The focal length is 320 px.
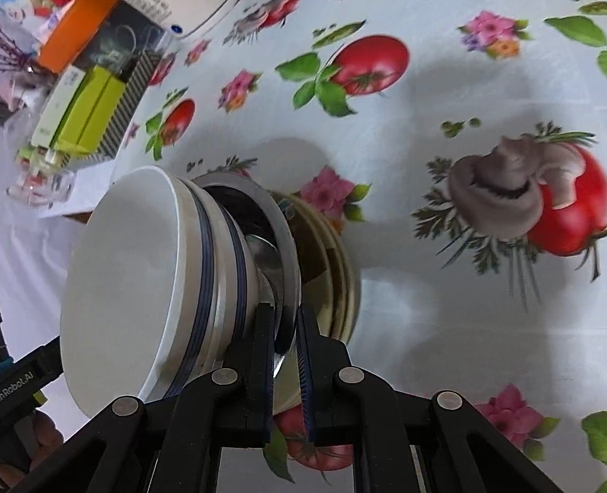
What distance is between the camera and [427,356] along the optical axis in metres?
0.148

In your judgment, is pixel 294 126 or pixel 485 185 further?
pixel 294 126

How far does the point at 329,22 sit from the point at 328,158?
6.10 inches

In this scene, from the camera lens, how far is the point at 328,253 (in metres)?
0.160

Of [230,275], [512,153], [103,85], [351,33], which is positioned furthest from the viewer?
[103,85]

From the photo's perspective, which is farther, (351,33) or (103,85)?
(103,85)

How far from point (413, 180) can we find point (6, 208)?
3.892 feet

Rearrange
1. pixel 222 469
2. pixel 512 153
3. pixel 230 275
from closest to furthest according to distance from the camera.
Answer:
pixel 230 275 → pixel 512 153 → pixel 222 469

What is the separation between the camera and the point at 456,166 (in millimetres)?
162

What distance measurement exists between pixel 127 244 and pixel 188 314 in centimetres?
8.0

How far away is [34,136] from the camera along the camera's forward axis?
366mm

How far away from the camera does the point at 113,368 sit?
0.416 feet

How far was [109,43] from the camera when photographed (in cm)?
45.9

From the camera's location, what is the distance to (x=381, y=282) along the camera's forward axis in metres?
0.172

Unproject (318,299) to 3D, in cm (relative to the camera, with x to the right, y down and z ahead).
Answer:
(0.7, 2.6, 15.5)

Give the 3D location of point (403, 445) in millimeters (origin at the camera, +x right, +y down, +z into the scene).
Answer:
(22, 42, 56)

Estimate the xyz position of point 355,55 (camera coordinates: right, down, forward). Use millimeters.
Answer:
(44, -151, 220)

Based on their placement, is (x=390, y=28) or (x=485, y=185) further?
(x=390, y=28)

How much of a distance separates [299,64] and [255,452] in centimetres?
31.2

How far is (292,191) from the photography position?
221 mm

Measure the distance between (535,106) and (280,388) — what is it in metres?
0.214

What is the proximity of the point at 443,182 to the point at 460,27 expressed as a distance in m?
0.130

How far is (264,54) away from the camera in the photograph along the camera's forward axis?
28.4 cm
